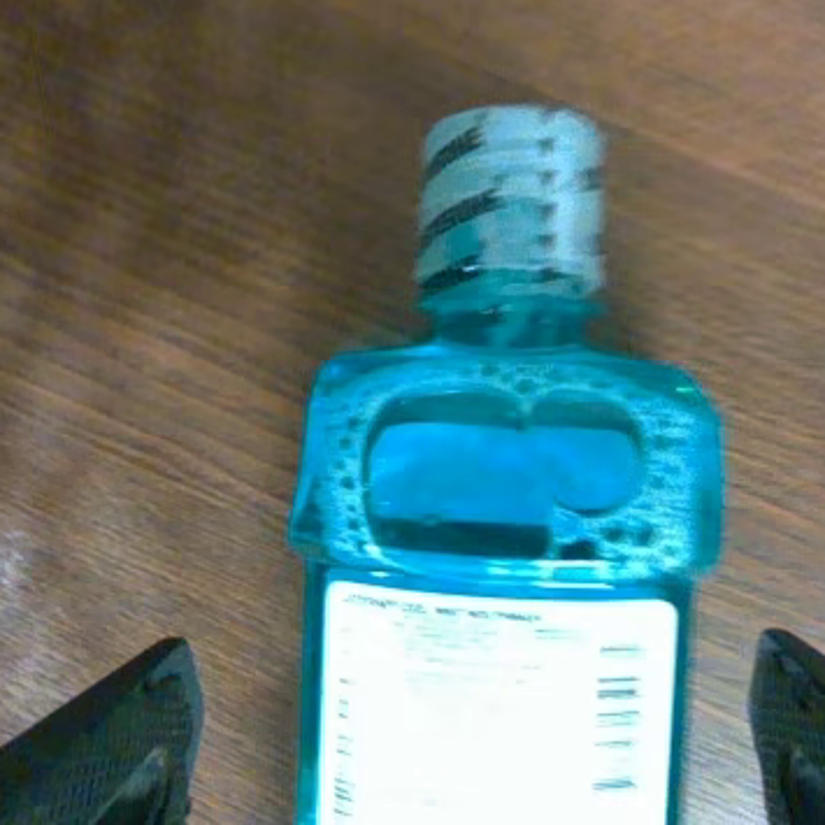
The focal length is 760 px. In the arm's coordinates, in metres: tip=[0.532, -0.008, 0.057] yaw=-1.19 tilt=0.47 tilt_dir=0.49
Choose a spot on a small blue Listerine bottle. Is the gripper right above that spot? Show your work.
Small blue Listerine bottle: pixel (507, 524)
Spot straight below the gripper: (480, 630)
Offset right in the picture ≈ 0.004 m
Offset up in the picture ≈ 0.016 m
Picture right, in the arm's axes = (cos(yaw), sin(yaw)) = (cos(-1.19), sin(-1.19)) = (0.372, -0.928)
Picture up, in the arm's axes = (-sin(yaw), cos(yaw)) = (0.928, 0.372)
Move = offset right × picture right + offset up × picture up = 0.004 × (0.372, -0.928) + 0.016 × (0.928, 0.372) = (0.016, 0.002) m
Goal = tip + move = (0.532, -0.008) + (0.016, 0.002) = (0.548, -0.006) m
Distance to move = √(0.016² + 0.002²) = 0.016 m
Lined up (within 0.02 m)? 0.016 < 0.02, so yes
